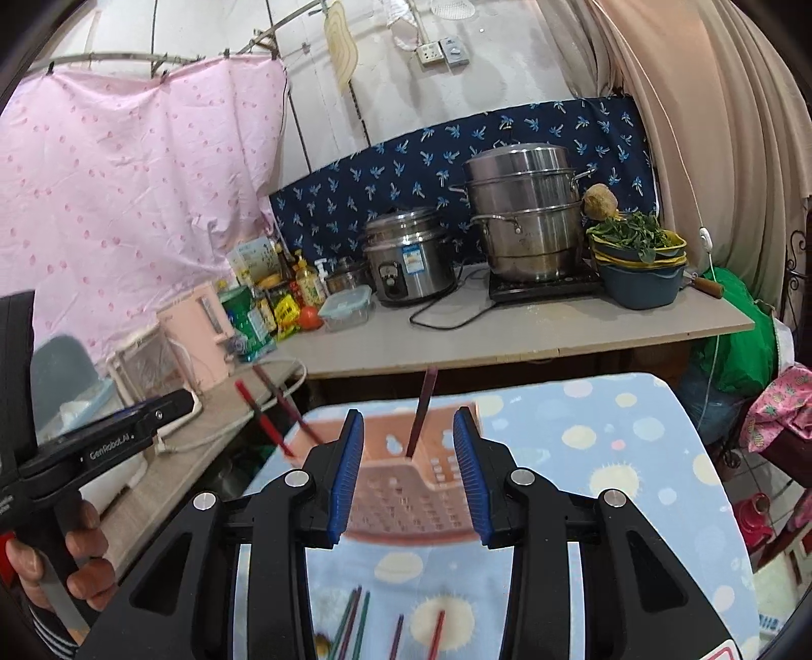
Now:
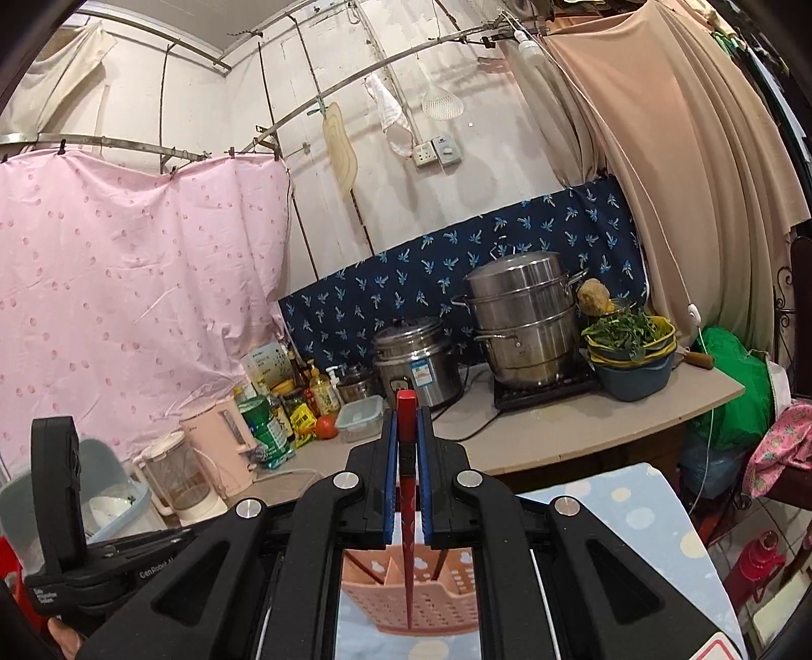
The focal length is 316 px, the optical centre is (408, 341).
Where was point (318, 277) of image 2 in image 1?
[312, 170]
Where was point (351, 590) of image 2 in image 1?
hidden
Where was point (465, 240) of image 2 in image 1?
[468, 135]
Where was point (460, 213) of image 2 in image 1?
[464, 110]
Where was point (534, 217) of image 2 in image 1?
[543, 120]
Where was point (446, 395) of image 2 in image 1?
[438, 286]
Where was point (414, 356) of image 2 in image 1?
[406, 240]
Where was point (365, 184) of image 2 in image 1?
[366, 81]
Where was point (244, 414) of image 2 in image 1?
[224, 303]
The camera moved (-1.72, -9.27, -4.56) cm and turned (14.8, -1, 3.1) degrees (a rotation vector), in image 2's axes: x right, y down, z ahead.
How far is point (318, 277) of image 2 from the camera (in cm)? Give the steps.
Match in image 1: (312, 170)
Lens distortion: too large to triangulate
Depth ≈ 134.7 cm
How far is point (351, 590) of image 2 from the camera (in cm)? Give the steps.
Match in image 1: hidden, so can't triangulate
Depth ≈ 27.8 cm
